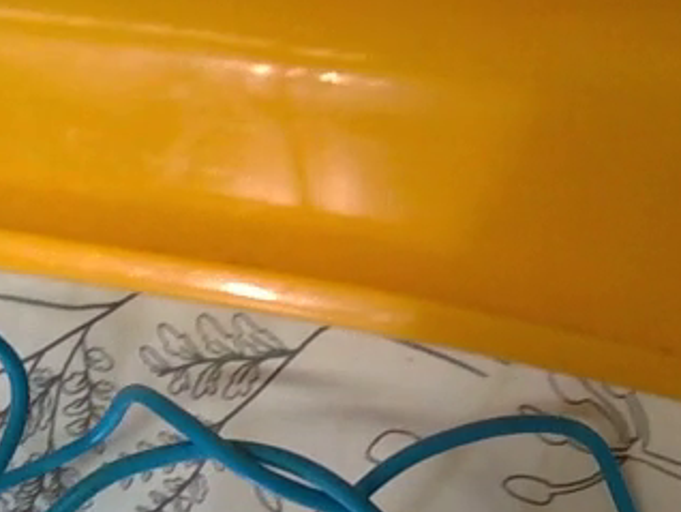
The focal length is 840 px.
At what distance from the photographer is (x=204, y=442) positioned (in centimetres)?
10.0

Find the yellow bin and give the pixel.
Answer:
(414,108)

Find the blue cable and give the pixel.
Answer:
[95, 472]

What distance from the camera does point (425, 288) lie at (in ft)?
0.201

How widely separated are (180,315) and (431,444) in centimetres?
3.3

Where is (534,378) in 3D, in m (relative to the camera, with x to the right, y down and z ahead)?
(0.021, 0.013, 0.089)

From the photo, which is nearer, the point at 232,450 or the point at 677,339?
the point at 677,339

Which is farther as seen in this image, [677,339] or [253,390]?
[253,390]

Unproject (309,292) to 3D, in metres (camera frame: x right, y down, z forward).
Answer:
(-0.002, 0.003, 0.063)

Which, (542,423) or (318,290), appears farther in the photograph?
(542,423)

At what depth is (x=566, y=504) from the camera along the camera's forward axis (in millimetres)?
88

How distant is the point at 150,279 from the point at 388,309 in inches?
0.74

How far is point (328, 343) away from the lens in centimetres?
9.7

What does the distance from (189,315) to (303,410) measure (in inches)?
0.70

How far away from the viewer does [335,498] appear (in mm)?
93

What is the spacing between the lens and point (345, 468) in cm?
9.5

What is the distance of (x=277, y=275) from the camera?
0.210 feet

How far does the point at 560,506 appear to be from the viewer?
0.088 metres
